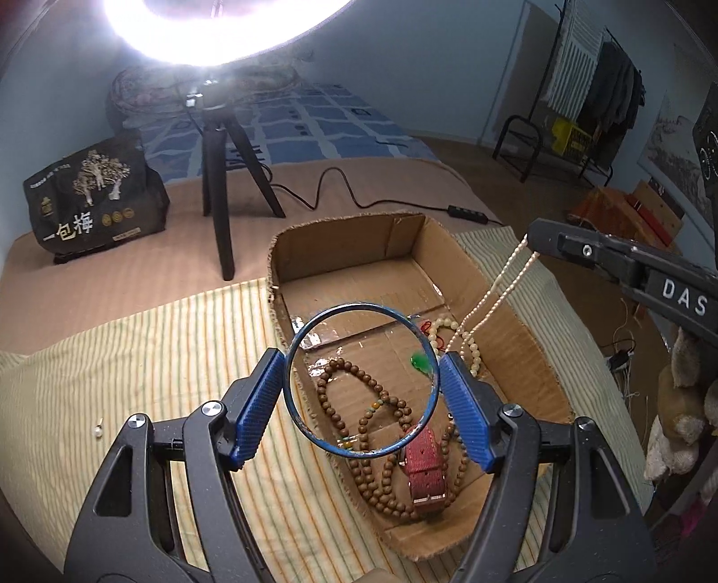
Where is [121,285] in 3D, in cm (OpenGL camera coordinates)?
(-28.2, -0.3, -23.8)

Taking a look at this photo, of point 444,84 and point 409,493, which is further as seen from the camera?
point 444,84

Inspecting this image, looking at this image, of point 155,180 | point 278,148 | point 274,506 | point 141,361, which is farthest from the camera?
point 278,148

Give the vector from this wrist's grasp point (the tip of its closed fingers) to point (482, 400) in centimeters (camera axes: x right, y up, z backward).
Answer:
(4.1, -0.5, 5.0)

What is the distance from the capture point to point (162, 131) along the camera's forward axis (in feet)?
1.919

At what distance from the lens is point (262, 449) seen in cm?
17.0

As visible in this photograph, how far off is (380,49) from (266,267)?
60.83 inches

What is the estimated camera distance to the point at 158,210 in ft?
0.938

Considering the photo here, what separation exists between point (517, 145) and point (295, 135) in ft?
6.932

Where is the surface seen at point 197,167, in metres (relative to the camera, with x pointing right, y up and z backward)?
(-0.318, 0.227, -0.443)

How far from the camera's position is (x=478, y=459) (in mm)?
66

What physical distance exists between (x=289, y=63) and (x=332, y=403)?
40.36 inches

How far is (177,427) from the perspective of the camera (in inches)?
2.48

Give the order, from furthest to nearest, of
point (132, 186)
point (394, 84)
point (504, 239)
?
point (394, 84)
point (504, 239)
point (132, 186)

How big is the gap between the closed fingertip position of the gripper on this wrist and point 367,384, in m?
0.096

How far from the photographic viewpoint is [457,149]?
5.335ft

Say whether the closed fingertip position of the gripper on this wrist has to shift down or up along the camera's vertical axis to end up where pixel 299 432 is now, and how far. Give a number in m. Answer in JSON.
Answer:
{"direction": "down", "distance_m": 0.078}

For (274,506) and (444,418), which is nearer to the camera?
(274,506)

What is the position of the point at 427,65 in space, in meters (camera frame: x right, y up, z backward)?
(0.416, 1.323, -1.256)

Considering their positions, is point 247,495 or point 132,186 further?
point 132,186

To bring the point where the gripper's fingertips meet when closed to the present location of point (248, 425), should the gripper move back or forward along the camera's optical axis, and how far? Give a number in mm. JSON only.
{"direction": "back", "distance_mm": 59}

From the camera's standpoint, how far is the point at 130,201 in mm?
245

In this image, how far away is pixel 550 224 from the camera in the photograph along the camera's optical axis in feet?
0.387

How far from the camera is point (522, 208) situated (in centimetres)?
122.0

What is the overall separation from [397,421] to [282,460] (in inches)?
3.64

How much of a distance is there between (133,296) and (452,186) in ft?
1.765

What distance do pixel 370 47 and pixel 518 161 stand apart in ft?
4.528
